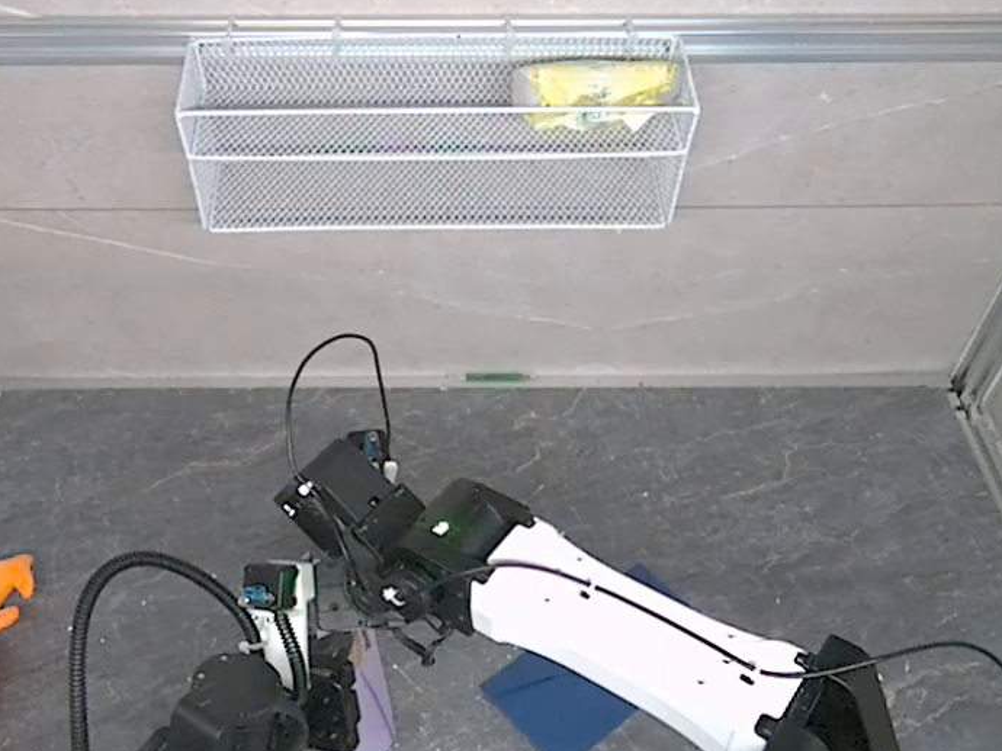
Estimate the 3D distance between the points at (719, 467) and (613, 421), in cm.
12.7
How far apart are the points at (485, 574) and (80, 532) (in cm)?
64.1
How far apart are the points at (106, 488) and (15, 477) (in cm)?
10.4
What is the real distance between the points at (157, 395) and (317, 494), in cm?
61.2
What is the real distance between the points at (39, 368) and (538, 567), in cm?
86.2
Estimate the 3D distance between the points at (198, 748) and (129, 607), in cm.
43.8
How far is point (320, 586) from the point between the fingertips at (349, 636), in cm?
9.0
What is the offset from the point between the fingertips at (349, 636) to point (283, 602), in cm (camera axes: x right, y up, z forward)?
-3.7, 4.3, -12.2
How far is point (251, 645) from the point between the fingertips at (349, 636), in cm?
14.1
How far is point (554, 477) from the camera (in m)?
1.151
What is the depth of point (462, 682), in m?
0.989
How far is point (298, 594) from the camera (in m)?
0.742
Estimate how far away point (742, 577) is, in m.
1.066
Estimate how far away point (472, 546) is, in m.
0.621
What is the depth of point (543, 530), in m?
0.620
